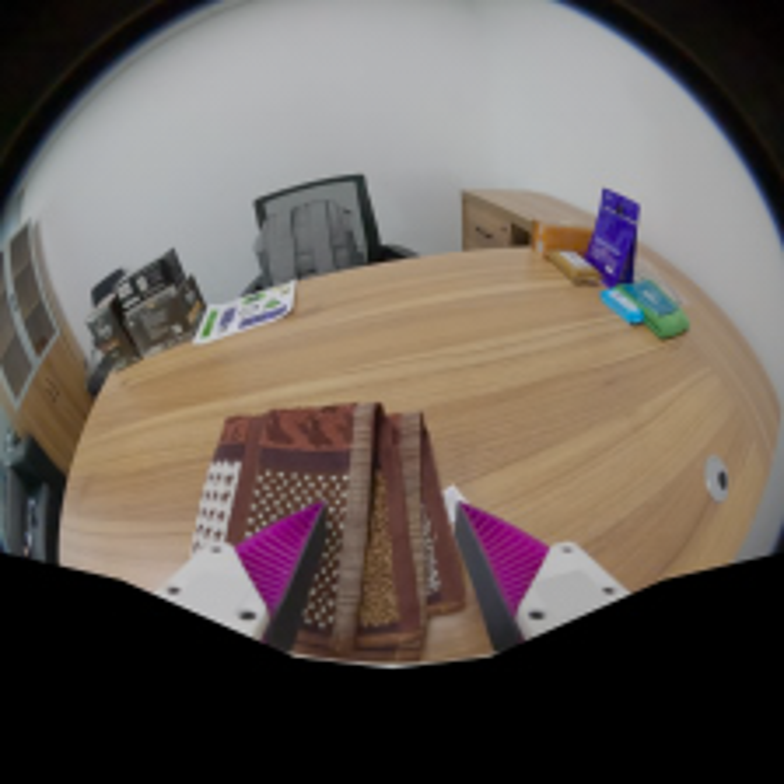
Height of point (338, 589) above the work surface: 3.8 cm
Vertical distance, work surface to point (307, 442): 5.5 cm
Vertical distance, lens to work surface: 23.4 cm
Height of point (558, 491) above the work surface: 0.0 cm
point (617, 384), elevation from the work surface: 0.0 cm
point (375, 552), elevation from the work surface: 3.1 cm
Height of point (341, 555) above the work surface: 3.9 cm
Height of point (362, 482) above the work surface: 4.8 cm
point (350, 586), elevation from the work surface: 3.8 cm
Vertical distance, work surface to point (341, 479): 4.8 cm
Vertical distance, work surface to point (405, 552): 3.1 cm
